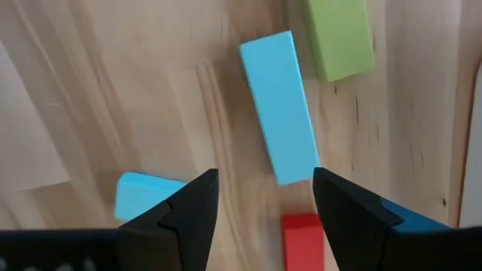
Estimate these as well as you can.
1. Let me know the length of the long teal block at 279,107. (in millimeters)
Around 92 mm, longest side.
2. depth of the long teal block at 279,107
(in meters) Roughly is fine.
Roughly 0.14 m from the viewpoint.
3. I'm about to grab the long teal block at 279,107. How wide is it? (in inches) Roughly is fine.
About 1 in.
